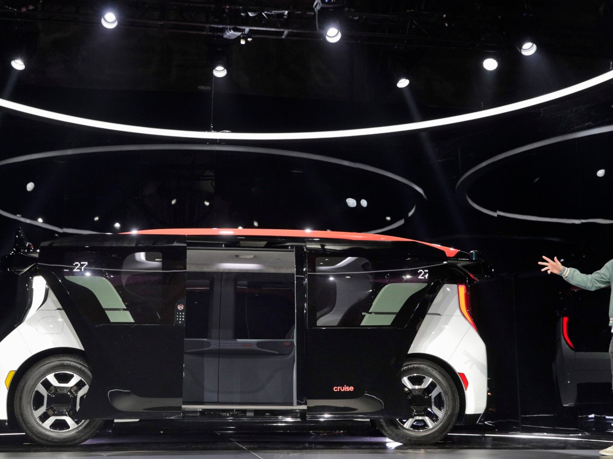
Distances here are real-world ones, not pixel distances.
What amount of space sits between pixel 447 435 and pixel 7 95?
19.1 ft

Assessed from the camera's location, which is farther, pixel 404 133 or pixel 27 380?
pixel 404 133

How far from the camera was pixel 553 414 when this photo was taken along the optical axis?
280 inches

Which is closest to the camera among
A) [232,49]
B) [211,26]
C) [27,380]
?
[27,380]

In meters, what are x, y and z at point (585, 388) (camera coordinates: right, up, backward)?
(2.55, -1.45, -6.60)

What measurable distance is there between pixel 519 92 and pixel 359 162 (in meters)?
2.57

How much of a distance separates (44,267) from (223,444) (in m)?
1.76

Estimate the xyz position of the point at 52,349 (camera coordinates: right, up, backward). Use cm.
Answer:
(-169, -80, -476)

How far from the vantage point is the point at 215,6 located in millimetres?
7121

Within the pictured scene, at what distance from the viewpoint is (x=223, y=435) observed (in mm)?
5957

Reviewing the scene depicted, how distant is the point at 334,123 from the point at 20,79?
3716 mm

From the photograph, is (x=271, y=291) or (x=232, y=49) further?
(x=232, y=49)

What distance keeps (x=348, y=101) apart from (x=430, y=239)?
2.02 metres

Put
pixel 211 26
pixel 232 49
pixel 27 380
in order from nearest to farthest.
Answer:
pixel 27 380 < pixel 211 26 < pixel 232 49

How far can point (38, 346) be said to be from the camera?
4735 mm

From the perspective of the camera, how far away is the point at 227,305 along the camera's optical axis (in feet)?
16.3

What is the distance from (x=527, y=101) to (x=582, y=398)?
3.17 m

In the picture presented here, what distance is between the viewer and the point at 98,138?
8.12 metres

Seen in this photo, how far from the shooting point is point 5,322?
7515 millimetres

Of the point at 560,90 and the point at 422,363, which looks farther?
the point at 560,90

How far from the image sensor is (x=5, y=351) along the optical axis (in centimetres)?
474

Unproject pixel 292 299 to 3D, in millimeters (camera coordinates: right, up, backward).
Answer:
(-99, -498, -5098)

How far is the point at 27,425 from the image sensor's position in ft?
15.5
